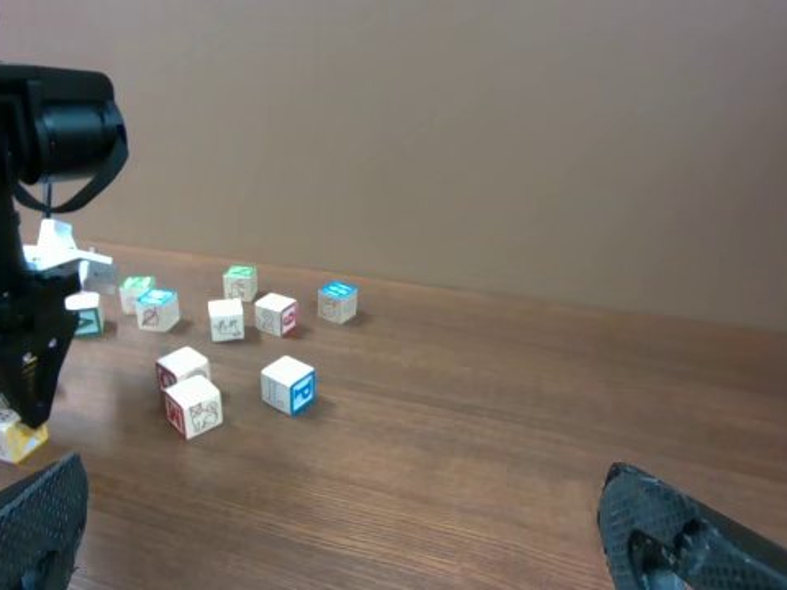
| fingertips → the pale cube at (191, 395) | 30.0 cm |
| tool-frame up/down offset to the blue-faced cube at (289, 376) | Down 15.1 cm |
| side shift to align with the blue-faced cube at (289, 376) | Left 4.3 cm |
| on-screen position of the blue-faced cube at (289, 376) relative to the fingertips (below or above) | Above |
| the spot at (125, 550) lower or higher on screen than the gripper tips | Lower |
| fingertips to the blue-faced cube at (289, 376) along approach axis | 26.5 cm |
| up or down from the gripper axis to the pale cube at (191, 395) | Down |
